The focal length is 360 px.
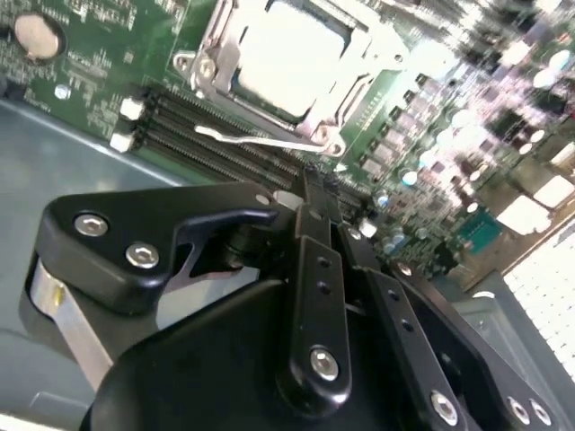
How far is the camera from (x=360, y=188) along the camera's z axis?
0.715 ft

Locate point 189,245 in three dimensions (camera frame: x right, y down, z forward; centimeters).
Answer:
(-2.5, 0.8, 9.4)

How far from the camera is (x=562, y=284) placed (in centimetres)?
17.4

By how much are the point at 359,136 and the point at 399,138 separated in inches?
0.84

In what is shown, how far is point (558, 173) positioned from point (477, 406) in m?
0.156

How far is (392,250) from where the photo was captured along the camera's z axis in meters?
0.243

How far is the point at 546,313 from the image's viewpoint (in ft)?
0.572

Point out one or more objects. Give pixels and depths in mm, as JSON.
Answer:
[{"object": "cpu cover", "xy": [216, 46], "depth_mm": 171}]

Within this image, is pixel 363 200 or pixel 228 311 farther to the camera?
pixel 363 200

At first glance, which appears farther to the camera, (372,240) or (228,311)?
(372,240)

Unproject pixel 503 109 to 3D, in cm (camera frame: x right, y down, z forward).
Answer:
(11.7, -5.6, 18.9)

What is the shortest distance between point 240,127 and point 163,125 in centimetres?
4.2

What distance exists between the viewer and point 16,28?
0.557 feet

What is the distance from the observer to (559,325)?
16.7 centimetres

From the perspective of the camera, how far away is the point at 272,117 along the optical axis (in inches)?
7.54

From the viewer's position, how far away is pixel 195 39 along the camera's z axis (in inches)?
6.92

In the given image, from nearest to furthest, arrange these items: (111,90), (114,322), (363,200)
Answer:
(114,322)
(111,90)
(363,200)

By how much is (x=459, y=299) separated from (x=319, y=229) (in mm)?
154
